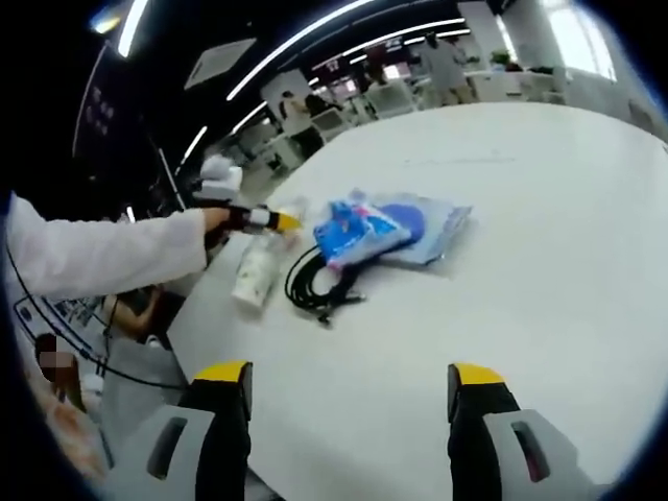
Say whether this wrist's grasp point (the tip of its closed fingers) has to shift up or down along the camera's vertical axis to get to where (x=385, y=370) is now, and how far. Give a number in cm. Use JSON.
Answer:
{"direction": "down", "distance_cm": 4.4}

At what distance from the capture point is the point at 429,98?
7.111ft

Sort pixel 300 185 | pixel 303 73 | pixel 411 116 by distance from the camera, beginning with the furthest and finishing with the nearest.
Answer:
pixel 303 73, pixel 411 116, pixel 300 185

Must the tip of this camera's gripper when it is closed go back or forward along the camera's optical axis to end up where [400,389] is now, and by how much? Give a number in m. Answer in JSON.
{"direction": "forward", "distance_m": 0.035}

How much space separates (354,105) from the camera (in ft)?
9.735

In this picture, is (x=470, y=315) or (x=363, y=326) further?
(x=363, y=326)

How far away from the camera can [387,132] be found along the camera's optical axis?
2.291ft

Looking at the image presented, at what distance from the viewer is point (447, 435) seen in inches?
4.56

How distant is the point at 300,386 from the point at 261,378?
0.205 feet

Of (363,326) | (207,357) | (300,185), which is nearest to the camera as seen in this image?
(363,326)

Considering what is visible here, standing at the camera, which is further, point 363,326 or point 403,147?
point 403,147

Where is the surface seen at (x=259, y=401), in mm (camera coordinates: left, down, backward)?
(101, 165, -207)

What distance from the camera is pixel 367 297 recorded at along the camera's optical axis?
25.0 cm

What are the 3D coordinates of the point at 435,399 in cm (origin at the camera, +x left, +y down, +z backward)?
(-7.4, 11.2, -14.3)

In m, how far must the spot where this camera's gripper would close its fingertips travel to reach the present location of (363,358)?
0.082

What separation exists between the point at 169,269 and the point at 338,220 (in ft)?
0.904

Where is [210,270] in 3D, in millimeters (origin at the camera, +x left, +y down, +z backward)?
(394, 29, -559)

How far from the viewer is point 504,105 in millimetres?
512

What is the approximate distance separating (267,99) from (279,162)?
60.88 inches

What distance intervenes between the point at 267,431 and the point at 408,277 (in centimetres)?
23.8

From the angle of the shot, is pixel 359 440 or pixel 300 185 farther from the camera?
pixel 300 185

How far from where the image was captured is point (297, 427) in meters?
0.170

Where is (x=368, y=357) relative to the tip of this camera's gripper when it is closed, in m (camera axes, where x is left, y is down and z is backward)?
(-0.012, 0.038, -0.070)

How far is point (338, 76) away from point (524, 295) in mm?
3801

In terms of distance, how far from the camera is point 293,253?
0.392 metres

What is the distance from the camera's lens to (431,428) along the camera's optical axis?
12.6cm

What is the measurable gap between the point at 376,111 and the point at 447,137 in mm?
2091
